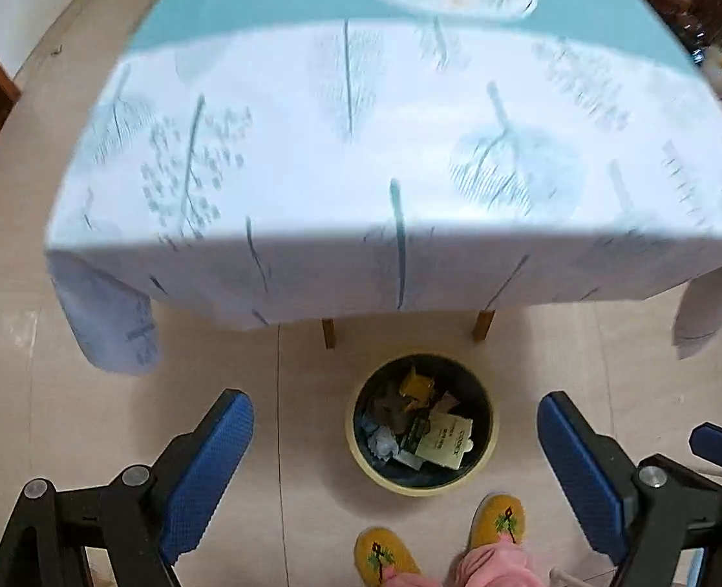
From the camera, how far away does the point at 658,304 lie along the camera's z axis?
0.95 meters

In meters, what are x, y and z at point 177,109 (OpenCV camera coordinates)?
(-0.152, -0.146, 0.274)

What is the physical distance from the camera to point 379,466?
705 millimetres

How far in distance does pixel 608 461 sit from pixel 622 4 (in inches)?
24.58

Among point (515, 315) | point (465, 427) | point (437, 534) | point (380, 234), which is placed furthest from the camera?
point (515, 315)

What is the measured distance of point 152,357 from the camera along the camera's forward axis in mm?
433

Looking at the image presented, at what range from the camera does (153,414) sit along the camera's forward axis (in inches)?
35.38

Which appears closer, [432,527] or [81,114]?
[432,527]

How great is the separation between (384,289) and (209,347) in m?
0.79

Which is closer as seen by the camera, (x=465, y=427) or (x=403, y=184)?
(x=403, y=184)

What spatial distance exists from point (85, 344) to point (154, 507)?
13.50 inches

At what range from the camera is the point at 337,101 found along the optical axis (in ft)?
0.89

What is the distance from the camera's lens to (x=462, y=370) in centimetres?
63.0

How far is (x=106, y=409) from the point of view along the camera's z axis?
0.90 metres

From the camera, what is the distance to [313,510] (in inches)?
32.44

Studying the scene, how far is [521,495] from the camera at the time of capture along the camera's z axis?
2.662 feet

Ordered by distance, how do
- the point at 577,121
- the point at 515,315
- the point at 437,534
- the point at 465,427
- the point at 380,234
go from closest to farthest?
the point at 380,234 → the point at 577,121 → the point at 465,427 → the point at 437,534 → the point at 515,315

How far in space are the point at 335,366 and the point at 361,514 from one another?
0.36 metres

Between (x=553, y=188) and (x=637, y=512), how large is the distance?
0.24 meters

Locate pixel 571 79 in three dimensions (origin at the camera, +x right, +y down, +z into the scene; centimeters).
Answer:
(18.8, -19.5, 28.9)

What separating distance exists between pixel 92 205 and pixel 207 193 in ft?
0.34

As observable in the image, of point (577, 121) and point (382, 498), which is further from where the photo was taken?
point (382, 498)

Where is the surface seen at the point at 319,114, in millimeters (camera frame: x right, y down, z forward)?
(-32, -129, 268)
